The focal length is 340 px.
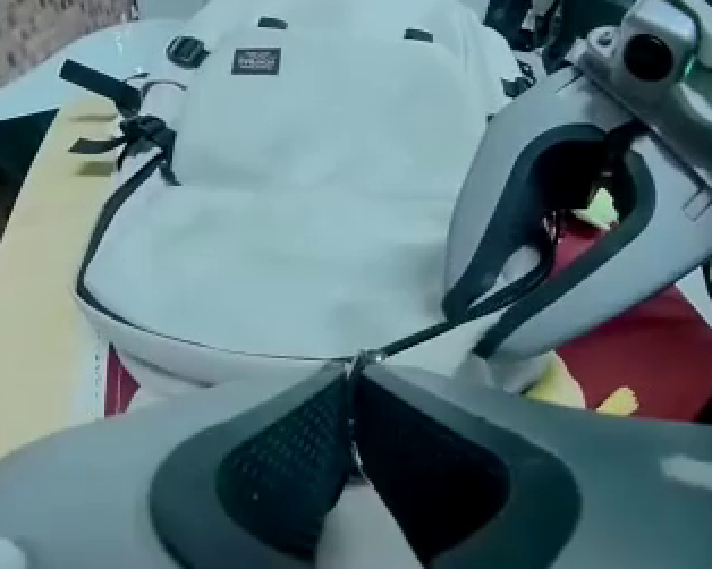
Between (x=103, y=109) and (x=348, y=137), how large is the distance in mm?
347

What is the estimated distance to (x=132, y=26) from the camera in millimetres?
1081

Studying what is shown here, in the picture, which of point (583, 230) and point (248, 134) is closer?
point (248, 134)

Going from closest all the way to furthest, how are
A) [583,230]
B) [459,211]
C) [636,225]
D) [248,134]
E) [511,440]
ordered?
[511,440] → [636,225] → [459,211] → [248,134] → [583,230]

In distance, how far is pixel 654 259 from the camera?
9.6cm

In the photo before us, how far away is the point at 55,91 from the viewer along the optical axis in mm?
728

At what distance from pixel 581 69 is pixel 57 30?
5.417 ft

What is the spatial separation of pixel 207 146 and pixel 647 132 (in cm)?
27.3

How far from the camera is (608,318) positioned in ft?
0.341

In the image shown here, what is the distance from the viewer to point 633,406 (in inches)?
8.46

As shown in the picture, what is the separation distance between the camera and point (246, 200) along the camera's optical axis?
223 millimetres

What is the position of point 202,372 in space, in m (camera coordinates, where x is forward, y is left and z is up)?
(0.153, 0.069, -0.043)

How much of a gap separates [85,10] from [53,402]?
1819mm

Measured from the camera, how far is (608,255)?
10.4cm

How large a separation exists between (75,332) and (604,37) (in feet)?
1.068

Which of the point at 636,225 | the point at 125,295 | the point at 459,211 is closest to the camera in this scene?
the point at 636,225

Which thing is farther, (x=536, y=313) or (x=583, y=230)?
(x=583, y=230)

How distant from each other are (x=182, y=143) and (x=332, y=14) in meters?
0.209

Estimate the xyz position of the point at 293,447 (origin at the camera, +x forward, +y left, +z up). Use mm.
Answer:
(80, 14, -39)

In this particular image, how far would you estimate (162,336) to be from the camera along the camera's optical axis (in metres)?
0.154

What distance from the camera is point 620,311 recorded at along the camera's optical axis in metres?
0.102

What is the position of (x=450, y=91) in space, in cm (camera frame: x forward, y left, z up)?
(25.3, -8.2, 16.0)
